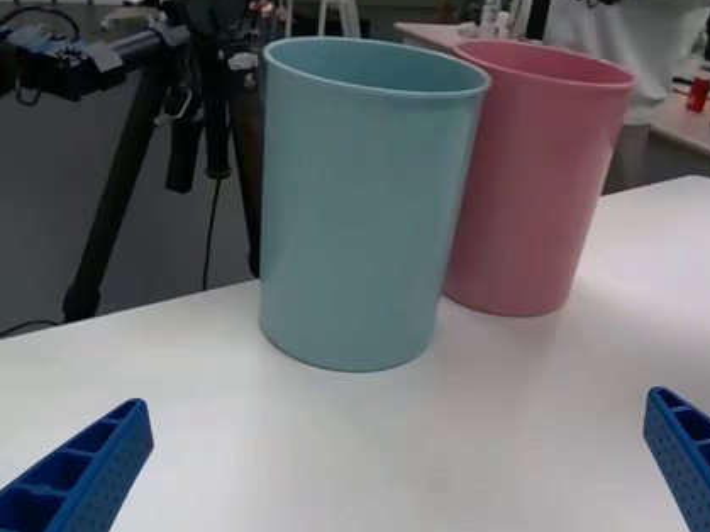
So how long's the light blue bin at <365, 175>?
approximately 25.7 cm
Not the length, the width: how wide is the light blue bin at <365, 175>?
approximately 13.3 cm
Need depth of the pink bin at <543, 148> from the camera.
approximately 51.7 cm
